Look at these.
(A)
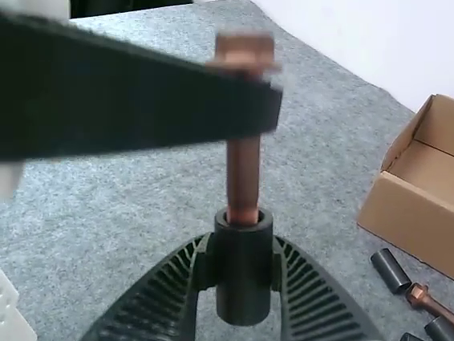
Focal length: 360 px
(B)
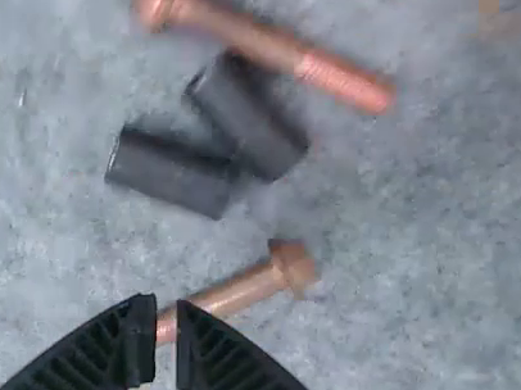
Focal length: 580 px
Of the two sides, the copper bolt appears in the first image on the right.
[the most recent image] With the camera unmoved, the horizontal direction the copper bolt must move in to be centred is right.
